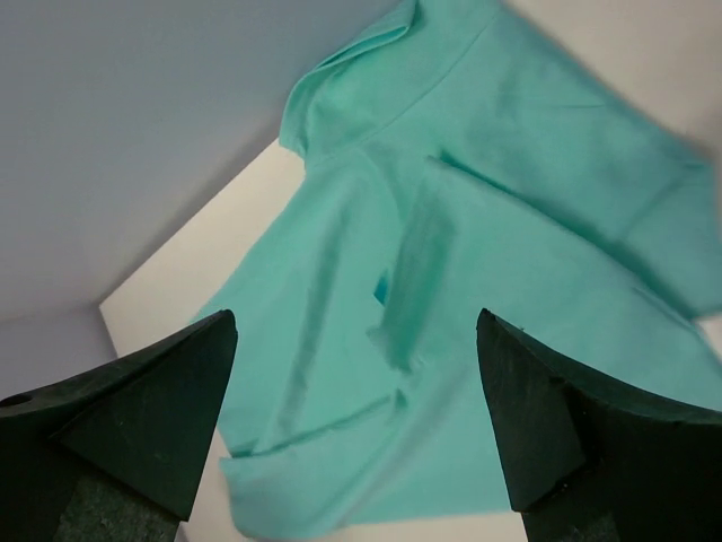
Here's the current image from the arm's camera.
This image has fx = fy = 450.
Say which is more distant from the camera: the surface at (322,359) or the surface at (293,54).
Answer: the surface at (322,359)
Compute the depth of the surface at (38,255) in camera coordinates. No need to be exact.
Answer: approx. 46 centimeters
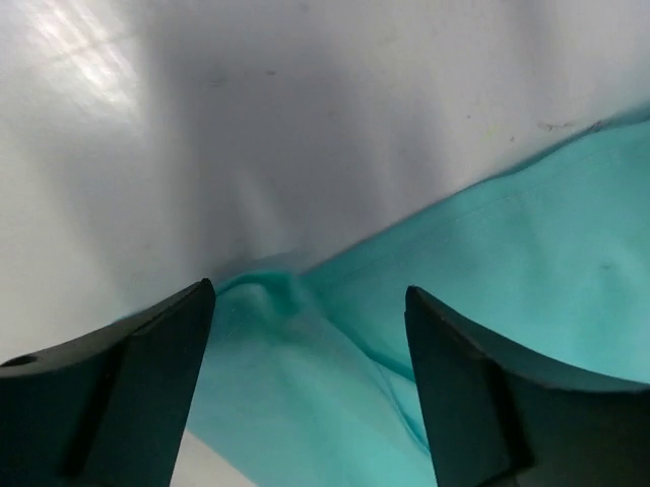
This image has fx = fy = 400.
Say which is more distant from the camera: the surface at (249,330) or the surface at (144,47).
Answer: the surface at (249,330)
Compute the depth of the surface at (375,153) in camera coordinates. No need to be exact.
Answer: approx. 14 centimeters
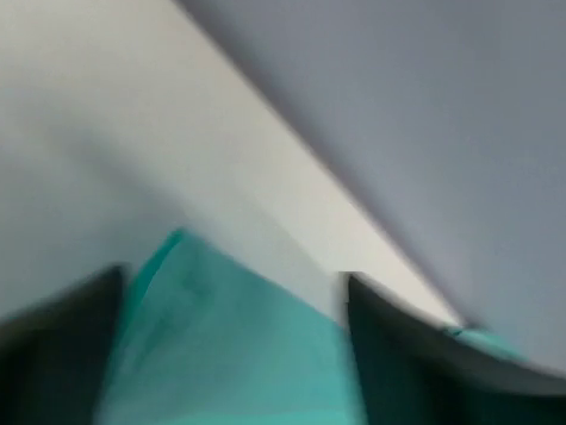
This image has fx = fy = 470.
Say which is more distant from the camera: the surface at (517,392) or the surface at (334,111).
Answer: the surface at (334,111)
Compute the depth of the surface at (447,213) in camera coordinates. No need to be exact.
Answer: approx. 33 centimeters
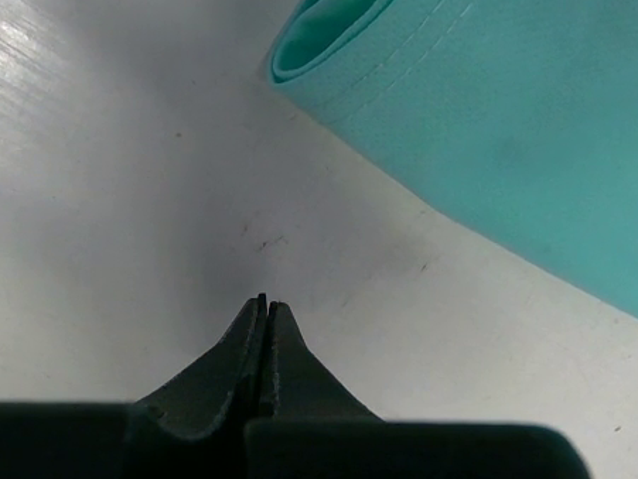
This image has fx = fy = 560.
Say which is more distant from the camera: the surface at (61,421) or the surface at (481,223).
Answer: the surface at (481,223)
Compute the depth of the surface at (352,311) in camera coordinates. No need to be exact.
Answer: approx. 17 centimeters
